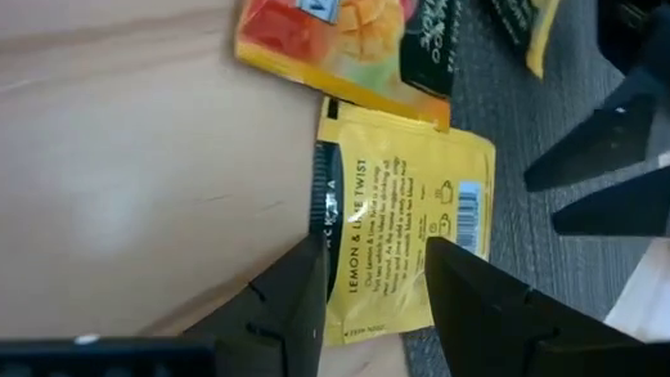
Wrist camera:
(1) Is the distance from the camera to the spot at pixel (x=35, y=233) smaller than the distance from the camera to the spot at pixel (x=391, y=128)? (yes/no)
Solution: yes
(2) Tell me the distance from the camera to the spot at pixel (x=490, y=372).
Solution: Roughly 7 centimetres.
(3) What is the distance between the camera and the spot at pixel (x=473, y=358)?
Solution: Somewhere near 8 centimetres.
(4) Please report the distance between the lens and the spot at pixel (x=512, y=326).
Solution: The depth is 6 centimetres.
(5) From the camera, how far is the spot at pixel (x=149, y=43)?
Solution: About 8 centimetres from the camera.
